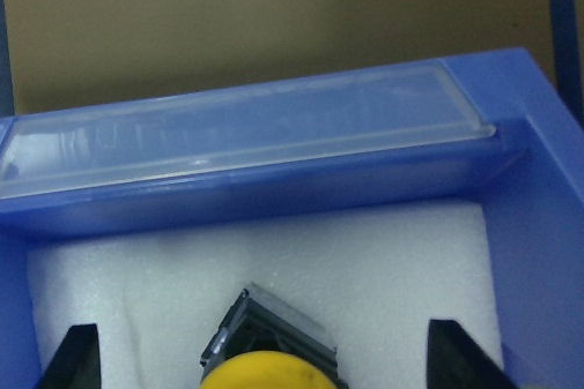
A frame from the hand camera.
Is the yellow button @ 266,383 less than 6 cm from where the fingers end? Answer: Yes
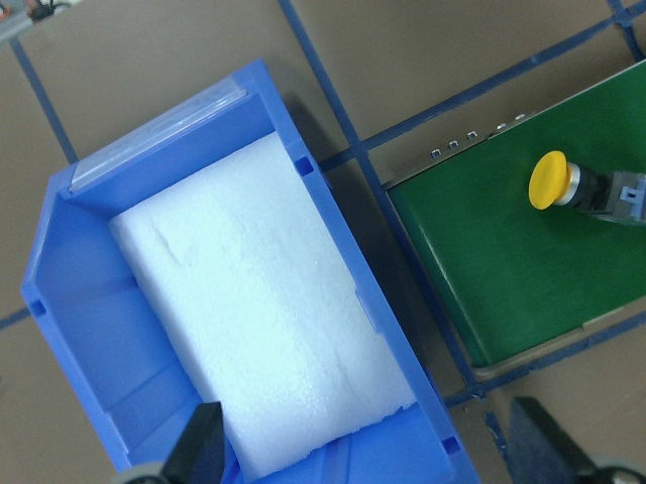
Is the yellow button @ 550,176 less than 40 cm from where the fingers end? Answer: Yes
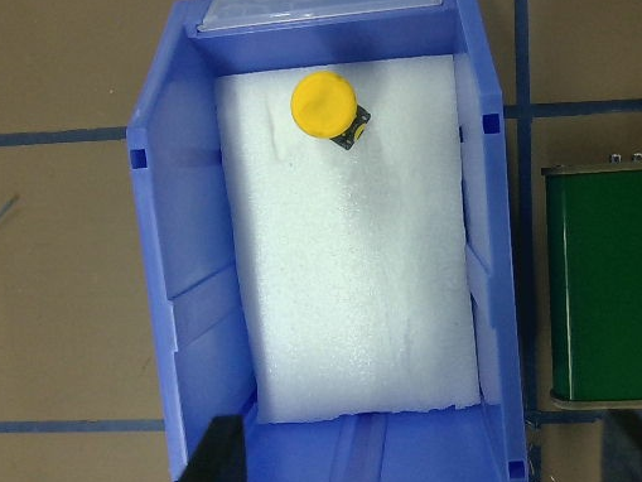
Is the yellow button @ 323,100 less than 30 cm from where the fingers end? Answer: Yes
